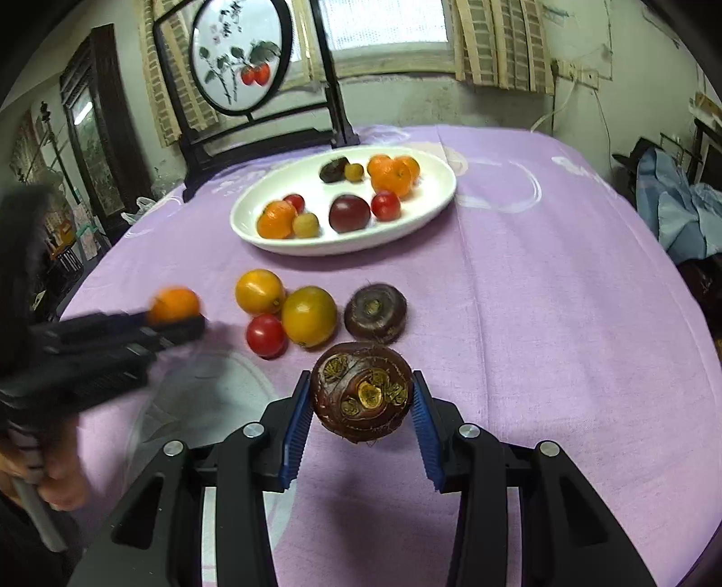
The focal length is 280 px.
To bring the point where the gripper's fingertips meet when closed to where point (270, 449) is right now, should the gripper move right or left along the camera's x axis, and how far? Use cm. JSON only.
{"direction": "left", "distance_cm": 2.9}

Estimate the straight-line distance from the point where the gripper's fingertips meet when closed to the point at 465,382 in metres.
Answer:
0.064

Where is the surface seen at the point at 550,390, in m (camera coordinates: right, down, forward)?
(0.111, 0.049, 0.132)

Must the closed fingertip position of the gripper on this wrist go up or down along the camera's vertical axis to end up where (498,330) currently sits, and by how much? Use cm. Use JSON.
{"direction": "up", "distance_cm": 2.1}

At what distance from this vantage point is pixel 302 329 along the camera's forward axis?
0.561 feet

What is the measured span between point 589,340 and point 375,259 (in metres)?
0.184

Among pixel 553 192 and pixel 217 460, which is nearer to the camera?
pixel 217 460

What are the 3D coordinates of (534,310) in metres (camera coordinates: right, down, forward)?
(0.122, 0.002, 0.171)

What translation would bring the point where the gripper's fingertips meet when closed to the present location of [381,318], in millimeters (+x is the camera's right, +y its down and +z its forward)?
(10, -30, 43)

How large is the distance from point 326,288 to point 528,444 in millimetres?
182

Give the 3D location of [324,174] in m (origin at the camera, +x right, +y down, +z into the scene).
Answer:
(-0.052, -0.178, 0.340)

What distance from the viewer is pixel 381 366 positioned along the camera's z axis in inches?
4.30

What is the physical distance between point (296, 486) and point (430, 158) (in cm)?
36.2

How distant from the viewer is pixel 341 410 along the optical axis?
10.1 centimetres

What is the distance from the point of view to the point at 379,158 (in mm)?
318

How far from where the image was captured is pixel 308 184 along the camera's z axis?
0.359 metres

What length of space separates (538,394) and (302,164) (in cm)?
40.1

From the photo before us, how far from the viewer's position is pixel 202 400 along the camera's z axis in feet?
0.551

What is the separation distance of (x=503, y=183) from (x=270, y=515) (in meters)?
0.389

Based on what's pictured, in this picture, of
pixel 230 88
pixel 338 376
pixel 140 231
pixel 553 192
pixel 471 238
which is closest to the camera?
pixel 338 376

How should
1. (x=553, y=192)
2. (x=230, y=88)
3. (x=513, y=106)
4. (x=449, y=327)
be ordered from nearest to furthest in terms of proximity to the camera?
1. (x=449, y=327)
2. (x=553, y=192)
3. (x=230, y=88)
4. (x=513, y=106)

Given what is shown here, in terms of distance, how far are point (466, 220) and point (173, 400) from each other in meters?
0.302

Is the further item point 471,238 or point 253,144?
point 253,144

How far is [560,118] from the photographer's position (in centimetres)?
66.2

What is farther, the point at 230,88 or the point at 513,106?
the point at 513,106

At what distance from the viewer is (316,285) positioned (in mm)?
228

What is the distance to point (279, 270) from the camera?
0.248m
